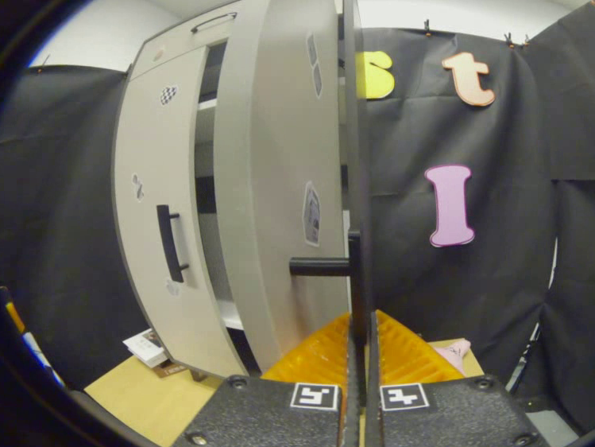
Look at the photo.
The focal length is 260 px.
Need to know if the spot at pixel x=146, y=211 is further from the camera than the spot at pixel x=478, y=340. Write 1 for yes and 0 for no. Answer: 0
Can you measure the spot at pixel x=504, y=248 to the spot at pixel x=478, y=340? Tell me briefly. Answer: Looks like 49.8 cm.
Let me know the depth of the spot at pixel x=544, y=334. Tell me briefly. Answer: Maybe 60.1 cm.
